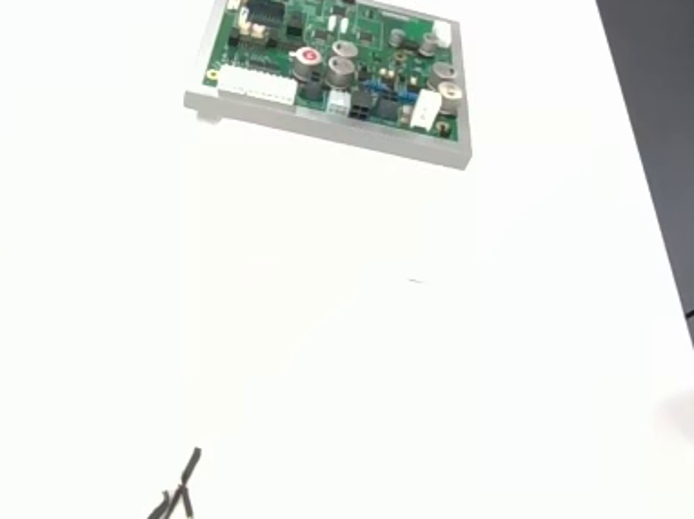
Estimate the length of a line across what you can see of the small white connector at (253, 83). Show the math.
Actual span ≈ 5.2 cm
Endpoints: (218, 77), (295, 92)
Span in the image = √((295 − 218)² + (92 − 77)²) = 78 px
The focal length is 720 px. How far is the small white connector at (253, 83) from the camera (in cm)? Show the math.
Distance = focal length × actual span / span in the image = 720 × 5.2 / 78 = 48.0 cm
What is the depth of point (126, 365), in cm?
50.1
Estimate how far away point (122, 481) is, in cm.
45.0
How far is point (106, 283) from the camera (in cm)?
53.8
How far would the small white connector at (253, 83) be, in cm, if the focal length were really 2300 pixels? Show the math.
Distance = focal length × actual span / span in the image = 2300 × 5.2 / 78 = 153.3 cm
